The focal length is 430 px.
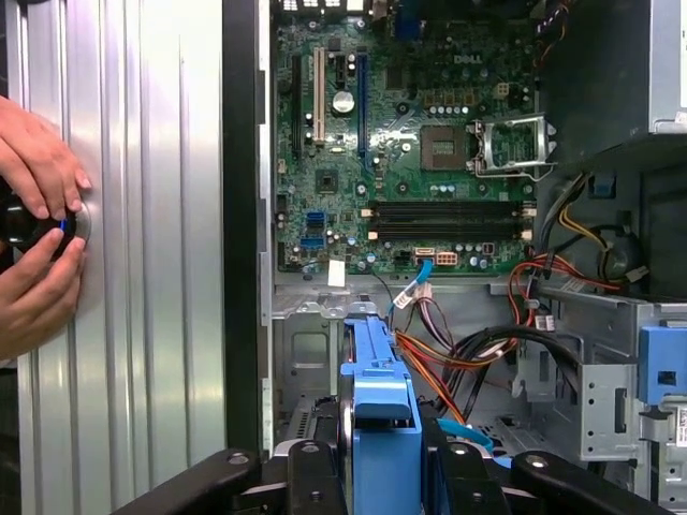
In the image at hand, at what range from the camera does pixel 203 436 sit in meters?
0.43

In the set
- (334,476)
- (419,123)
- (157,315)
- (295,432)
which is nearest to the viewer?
(334,476)

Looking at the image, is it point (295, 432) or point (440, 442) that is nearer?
point (440, 442)

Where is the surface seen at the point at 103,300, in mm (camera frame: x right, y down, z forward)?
(-240, 38, 423)

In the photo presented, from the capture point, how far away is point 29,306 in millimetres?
377

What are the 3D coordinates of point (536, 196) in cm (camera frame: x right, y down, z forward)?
(18.4, -6.3, 40.4)

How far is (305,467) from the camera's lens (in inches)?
3.90

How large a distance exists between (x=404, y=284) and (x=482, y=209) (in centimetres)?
10.0

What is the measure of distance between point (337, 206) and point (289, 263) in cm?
7.0

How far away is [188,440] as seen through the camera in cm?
42.7

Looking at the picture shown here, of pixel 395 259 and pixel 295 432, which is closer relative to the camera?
pixel 295 432

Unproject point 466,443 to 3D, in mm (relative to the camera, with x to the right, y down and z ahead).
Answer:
(32, 47, 111)

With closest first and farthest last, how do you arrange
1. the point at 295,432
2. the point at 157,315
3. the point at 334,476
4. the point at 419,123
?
the point at 334,476 → the point at 295,432 → the point at 419,123 → the point at 157,315

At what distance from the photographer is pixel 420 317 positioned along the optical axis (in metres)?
0.41

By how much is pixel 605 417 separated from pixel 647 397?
1.03 inches

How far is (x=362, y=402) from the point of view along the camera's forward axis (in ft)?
0.41

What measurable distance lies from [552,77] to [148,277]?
42.3 centimetres

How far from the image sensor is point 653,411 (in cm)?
25.8

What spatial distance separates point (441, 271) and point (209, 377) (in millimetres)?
251

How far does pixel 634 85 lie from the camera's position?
26.9cm

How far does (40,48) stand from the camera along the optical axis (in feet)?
1.36

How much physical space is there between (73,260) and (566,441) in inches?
18.23

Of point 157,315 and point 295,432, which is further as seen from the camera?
point 157,315
